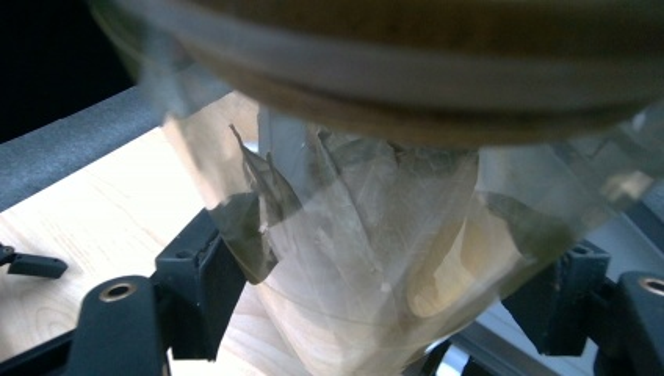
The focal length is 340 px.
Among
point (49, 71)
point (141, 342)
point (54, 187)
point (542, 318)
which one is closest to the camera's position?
point (141, 342)

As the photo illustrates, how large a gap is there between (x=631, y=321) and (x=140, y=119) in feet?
5.492

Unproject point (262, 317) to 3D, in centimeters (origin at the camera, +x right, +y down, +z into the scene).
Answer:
(-6.6, 12.4, 32.4)

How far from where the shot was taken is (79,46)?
1.276 m

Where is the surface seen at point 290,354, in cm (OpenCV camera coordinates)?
(-3.7, 15.0, 30.4)

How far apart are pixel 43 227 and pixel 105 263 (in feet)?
0.309

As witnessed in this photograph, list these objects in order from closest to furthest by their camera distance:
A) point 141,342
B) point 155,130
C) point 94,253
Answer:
point 141,342 < point 94,253 < point 155,130

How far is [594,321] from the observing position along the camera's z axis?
71 mm

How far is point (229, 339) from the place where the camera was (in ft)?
1.015

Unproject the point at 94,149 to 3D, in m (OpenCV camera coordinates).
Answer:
(-0.930, -0.150, 1.328)

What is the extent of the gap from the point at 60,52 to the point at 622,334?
167.3 cm

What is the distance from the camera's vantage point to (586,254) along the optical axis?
7.2cm

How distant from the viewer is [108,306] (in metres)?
0.061

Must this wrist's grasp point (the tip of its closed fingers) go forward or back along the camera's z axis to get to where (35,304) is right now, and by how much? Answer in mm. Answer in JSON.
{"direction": "forward", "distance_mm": 208}

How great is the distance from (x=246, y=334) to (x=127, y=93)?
1.613 meters

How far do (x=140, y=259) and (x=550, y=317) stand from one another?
0.378 m

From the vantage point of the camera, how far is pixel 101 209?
0.393 meters

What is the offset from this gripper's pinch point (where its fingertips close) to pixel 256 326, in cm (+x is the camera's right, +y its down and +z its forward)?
(-7.9, 12.4, 20.6)

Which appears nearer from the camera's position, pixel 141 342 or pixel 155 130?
pixel 141 342

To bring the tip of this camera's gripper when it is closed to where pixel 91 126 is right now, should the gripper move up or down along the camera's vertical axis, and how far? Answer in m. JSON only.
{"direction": "up", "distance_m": 0.263}

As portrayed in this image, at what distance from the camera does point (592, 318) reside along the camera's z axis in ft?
0.235

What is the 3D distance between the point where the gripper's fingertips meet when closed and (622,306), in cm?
6.9

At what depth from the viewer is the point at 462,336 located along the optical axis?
0.196m

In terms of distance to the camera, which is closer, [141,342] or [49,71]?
[141,342]

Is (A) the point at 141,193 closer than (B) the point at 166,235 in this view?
No

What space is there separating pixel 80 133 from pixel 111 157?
119.5cm

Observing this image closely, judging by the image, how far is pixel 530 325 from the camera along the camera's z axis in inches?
3.24
